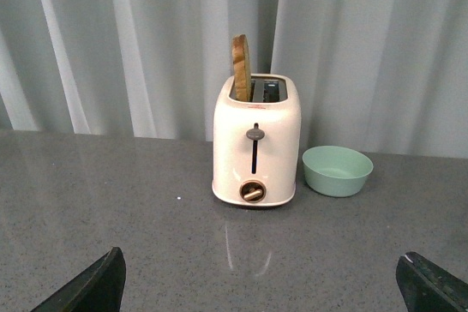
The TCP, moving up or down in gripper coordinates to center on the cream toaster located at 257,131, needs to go 89 millimeters down.
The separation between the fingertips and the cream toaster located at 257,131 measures 363 millimeters.
